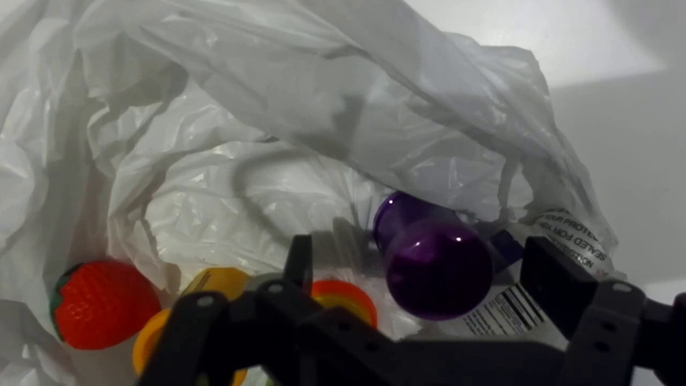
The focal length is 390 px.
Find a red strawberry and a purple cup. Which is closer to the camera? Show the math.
Red strawberry: pixel (104, 304), depth ≈ 18.8 cm
Purple cup: pixel (439, 273), depth ≈ 16.2 cm
Comparison: 16.2 < 18.8
Closer: purple cup
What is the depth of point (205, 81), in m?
0.14
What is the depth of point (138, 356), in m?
0.17
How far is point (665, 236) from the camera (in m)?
0.23
